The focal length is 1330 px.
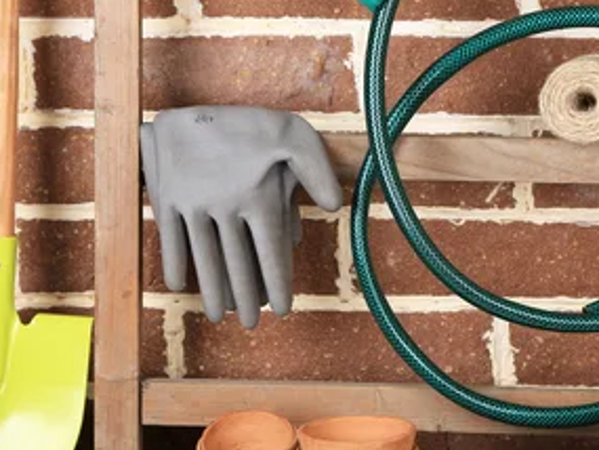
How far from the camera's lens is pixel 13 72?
4.26ft

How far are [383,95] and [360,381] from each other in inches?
13.7

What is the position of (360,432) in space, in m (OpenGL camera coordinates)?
(0.05, -0.18, -1.18)

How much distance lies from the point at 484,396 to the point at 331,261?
0.75 feet

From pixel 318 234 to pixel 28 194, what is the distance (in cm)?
31

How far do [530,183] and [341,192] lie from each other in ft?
0.77

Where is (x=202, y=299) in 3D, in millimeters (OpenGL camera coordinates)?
(-94, -73, -1299)

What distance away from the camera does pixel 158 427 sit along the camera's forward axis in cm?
144

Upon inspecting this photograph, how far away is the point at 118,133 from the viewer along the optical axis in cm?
127

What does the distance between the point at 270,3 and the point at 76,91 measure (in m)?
0.22

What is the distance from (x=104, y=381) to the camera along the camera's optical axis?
131cm

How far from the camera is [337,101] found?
1365mm

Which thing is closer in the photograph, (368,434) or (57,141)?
(368,434)

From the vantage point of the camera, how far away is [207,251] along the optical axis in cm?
125

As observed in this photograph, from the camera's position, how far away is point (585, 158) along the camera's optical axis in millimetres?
1242

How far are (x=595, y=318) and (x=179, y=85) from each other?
1.58ft

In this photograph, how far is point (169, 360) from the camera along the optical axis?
1427 mm

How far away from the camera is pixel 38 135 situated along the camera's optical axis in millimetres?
1394

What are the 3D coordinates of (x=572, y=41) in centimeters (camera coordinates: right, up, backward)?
(28, 19, -134)

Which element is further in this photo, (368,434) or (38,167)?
(38,167)
